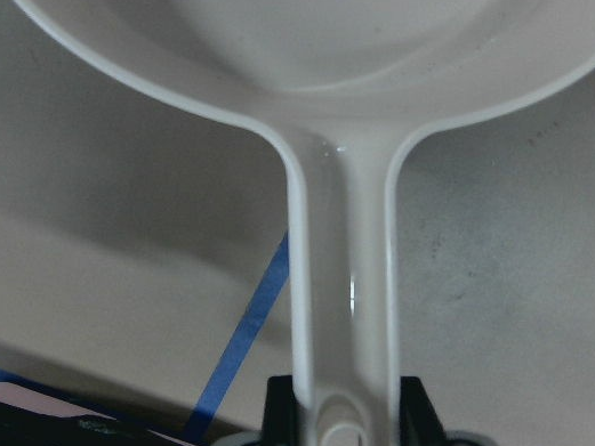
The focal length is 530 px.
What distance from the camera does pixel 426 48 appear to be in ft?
0.653

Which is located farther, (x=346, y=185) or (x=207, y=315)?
(x=207, y=315)

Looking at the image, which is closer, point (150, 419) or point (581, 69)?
point (581, 69)

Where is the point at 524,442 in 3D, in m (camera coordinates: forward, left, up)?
(0.270, -0.117, -0.113)

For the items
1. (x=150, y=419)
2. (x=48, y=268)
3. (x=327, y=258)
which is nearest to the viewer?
(x=327, y=258)

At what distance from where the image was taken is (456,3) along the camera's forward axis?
199 mm

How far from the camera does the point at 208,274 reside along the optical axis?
0.753 ft

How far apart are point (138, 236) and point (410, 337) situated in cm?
13.1

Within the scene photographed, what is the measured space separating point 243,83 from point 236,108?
0.154ft

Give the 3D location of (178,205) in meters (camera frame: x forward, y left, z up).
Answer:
(0.221, 0.049, 0.007)

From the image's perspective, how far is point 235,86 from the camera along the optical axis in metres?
0.194

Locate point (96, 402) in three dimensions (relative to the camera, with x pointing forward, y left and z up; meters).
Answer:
(0.240, 0.091, -0.081)

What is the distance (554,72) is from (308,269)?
0.093m

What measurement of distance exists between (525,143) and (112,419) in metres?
0.218

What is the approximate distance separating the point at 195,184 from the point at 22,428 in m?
0.117

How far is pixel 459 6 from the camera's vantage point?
198 millimetres

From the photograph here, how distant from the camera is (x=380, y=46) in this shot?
0.200 metres

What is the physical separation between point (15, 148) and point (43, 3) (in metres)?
0.080

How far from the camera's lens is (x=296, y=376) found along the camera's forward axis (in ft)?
0.460

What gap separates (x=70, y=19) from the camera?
154 mm

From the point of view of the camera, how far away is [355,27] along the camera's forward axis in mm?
198

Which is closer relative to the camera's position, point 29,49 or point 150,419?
point 29,49

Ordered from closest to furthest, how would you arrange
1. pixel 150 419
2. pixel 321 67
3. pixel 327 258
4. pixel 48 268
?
pixel 327 258 → pixel 321 67 → pixel 48 268 → pixel 150 419
